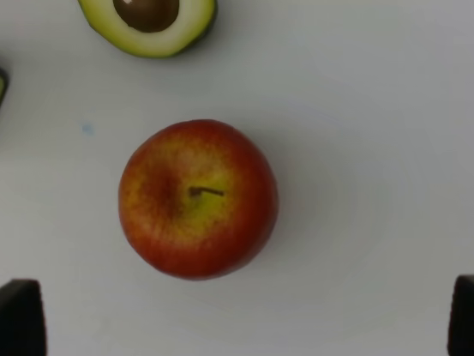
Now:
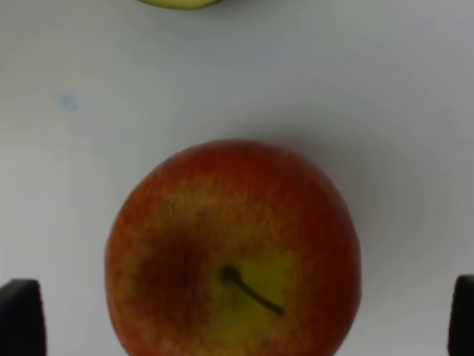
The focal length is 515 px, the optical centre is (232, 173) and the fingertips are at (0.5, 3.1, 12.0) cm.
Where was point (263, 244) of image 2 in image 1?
[212, 168]
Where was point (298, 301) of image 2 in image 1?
[234, 196]
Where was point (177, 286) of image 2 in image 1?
[163, 196]
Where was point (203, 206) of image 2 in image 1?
[175, 149]
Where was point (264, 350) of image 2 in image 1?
[215, 226]
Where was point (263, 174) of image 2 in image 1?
[209, 129]
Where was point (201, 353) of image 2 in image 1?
[179, 233]
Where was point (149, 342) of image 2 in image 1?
[147, 229]
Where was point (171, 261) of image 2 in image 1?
[159, 182]
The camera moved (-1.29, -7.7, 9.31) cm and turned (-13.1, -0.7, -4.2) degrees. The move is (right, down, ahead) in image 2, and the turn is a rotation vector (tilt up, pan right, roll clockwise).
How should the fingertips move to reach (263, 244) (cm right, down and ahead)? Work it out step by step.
Same point in image 1: (212, 168)
Lens distortion: small
Corrected for the turn = (212, 168) rotated by (13.1, 0.7, 4.2) degrees = (223, 47)
Disparity in y = 47 - 244 = -197 px
Pixels from centre = 47 - 173 = -126 px
Depth = (focal length * move down - pixels from centre * move ahead) / disparity = (515 * (-7.7) - (-126) * 9.31) / (-197) = (-3965.5 - (-1173.06)) / (-197) = -2792.44 / (-197) = 14.2 cm
Right of the camera = (x - centre x) * depth / focal length = (263 - 232) * 14.2 / 515 = 0.9 cm
Down from the camera = (y - centre y) * depth / focal length = (244 - 173) * 14.2 / 515 = 2.0 cm
Offset = (right, down, depth) - fingertips = (0.9, 2.0, 14.2) - (0.5, 3.1, 12.0) = (0.4, -1.1, 2.2) cm
Between the fingers? no
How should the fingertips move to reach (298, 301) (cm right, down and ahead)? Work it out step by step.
Same point in image 1: (234, 196)
Lens distortion: small
Corrected for the turn = (234, 196) rotated by (13.1, 0.7, 4.2) degrees = (243, 78)
Disparity in y = 78 - 301 = -223 px
Pixels from centre = 78 - 173 = -95 px
Depth = (focal length * move down - pixels from centre * move ahead) / disparity = (515 * (-7.7) - (-95) * 9.31) / (-223) = (-3965.5 - (-884.45)) / (-223) = -3081.05 / (-223) = 13.8 cm
Right of the camera = (x - centre x) * depth / focal length = (298 - 232) * 13.8 / 515 = 1.8 cm
Down from the camera = (y - centre y) * depth / focal length = (301 - 173) * 13.8 / 515 = 3.4 cm
Offset = (right, down, depth) - fingertips = (1.8, 3.4, 13.8) - (0.5, 3.1, 12.0) = (1.3, 0.3, 1.8) cm
Between the fingers? no
